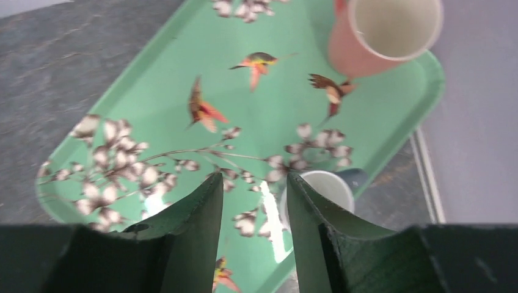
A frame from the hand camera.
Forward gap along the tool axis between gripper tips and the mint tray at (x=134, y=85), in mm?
180 mm from the fingertips.
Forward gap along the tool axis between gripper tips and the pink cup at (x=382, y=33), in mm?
202 mm from the fingertips.
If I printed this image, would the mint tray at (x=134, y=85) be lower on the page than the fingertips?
No.
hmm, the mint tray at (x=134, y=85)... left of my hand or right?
I'm going with left.
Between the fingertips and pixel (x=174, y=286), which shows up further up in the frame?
In the frame, the fingertips appear further up.
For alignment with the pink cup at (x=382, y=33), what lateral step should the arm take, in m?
From here, 0.140 m to the right.
